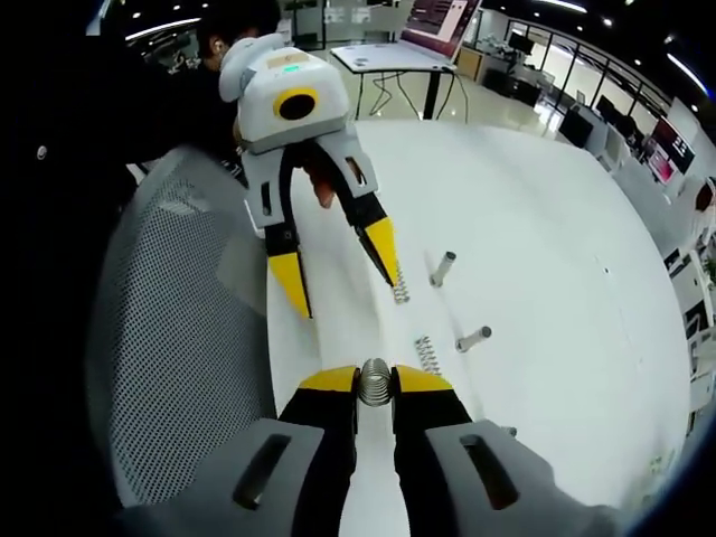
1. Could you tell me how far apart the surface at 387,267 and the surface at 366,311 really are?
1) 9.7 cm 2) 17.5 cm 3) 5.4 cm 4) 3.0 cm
1)
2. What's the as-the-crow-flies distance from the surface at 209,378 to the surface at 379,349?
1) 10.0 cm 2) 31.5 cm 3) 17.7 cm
3)
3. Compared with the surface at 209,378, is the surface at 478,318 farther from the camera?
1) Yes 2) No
1)
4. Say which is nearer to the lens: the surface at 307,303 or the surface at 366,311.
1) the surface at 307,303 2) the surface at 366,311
1)
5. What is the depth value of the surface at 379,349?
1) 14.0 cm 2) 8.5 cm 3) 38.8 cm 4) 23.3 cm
4)
